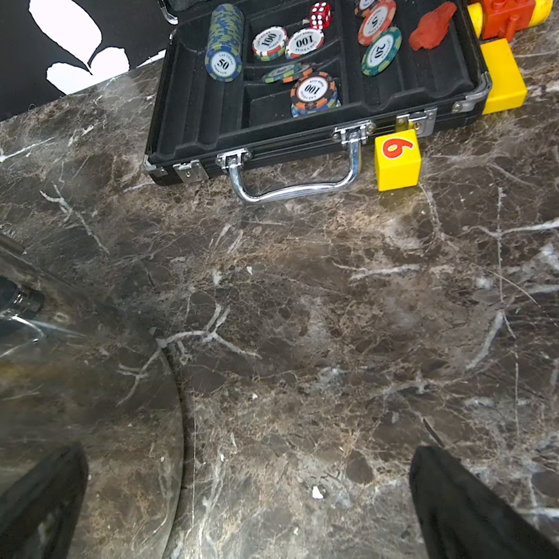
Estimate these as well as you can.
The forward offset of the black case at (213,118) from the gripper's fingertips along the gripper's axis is 30.0 cm.
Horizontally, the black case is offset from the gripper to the left.
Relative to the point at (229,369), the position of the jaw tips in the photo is lower.
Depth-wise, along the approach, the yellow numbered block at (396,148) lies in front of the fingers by 18.5 cm.
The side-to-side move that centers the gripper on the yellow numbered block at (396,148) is 10.6 cm right.
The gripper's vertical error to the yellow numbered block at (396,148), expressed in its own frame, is 5.3 cm up.
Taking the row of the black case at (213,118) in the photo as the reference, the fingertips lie below it.
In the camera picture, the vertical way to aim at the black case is up.
